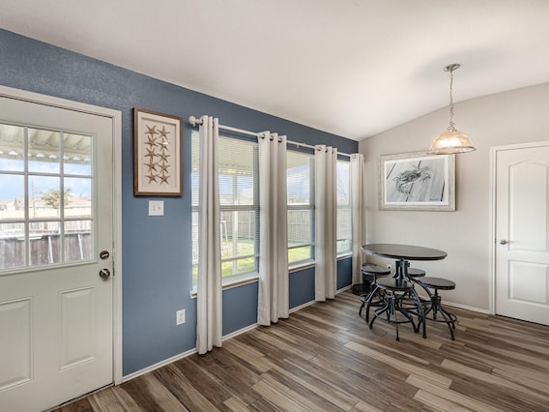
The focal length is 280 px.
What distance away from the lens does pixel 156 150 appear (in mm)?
2264

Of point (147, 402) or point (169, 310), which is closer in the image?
point (147, 402)

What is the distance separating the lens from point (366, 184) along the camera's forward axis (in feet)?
15.2

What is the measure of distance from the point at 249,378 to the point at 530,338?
9.35 feet

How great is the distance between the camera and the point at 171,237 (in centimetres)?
238

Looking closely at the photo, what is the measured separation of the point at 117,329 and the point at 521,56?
4.15 metres

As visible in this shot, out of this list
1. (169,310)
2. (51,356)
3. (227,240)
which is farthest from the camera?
(227,240)

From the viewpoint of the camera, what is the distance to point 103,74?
2.02m

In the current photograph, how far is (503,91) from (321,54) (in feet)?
8.35

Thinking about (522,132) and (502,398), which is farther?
(522,132)

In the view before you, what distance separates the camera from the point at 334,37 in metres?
2.16

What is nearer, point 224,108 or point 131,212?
point 131,212

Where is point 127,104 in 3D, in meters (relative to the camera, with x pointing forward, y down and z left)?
(2.13, -0.76, 1.12)

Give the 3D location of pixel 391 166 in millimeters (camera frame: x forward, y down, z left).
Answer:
(4283, -587, -1762)

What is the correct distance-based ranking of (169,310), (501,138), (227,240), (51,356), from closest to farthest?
(51,356), (169,310), (227,240), (501,138)

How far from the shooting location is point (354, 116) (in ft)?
12.2

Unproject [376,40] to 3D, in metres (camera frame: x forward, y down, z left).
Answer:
(2.25, -1.31, -0.81)

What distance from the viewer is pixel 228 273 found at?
2.95 metres

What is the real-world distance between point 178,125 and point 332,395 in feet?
7.84

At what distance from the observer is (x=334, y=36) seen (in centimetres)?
215

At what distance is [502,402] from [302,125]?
317cm

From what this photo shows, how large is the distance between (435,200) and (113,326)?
394 cm

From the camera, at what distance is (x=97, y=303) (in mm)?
2000
